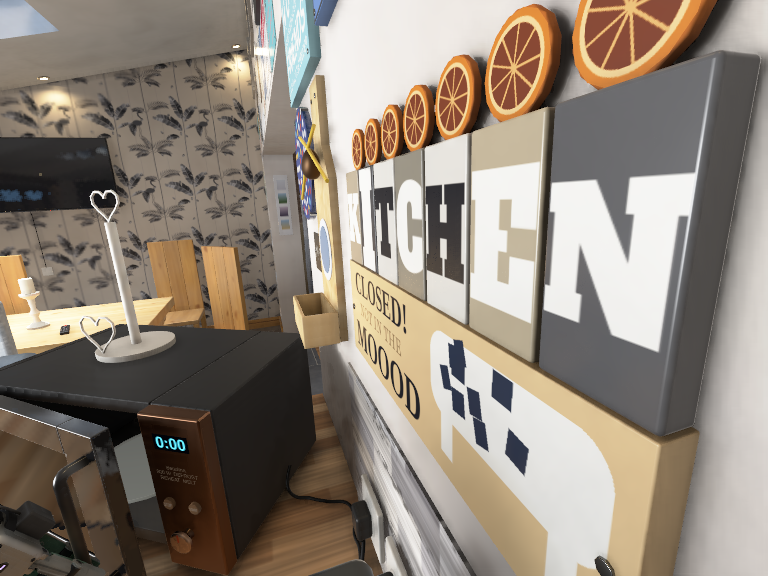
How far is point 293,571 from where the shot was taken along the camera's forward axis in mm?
576

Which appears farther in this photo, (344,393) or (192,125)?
(192,125)

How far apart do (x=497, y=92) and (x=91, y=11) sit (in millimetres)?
3604

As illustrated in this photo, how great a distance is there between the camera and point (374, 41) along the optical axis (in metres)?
0.339

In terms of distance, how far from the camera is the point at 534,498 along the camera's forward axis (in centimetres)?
16.6

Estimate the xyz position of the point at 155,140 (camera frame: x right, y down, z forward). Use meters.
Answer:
(-2.322, -1.499, 3.695)

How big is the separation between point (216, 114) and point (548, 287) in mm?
4487

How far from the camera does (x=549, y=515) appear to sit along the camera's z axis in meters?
0.158

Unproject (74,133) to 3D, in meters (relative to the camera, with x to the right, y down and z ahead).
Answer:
(-2.958, -1.477, 3.476)

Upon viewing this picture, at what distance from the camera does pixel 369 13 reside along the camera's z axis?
1.125 ft

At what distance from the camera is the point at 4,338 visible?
6.282 ft

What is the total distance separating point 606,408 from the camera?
0.415ft

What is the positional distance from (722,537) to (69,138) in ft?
15.444

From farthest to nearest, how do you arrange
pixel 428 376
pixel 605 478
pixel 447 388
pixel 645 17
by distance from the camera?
pixel 428 376
pixel 447 388
pixel 605 478
pixel 645 17

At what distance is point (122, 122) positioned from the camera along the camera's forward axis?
140.81 inches

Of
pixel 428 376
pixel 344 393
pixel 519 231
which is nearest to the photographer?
pixel 519 231

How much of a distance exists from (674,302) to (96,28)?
394.1 cm

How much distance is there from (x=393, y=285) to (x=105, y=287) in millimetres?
4579

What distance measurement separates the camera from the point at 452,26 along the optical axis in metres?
0.216

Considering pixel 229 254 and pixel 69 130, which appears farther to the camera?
pixel 69 130

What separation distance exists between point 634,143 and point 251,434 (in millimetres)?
654

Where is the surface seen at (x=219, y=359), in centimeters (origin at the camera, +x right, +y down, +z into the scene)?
(-31.0, 13.5, 68.6)

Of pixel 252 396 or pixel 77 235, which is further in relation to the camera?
pixel 77 235
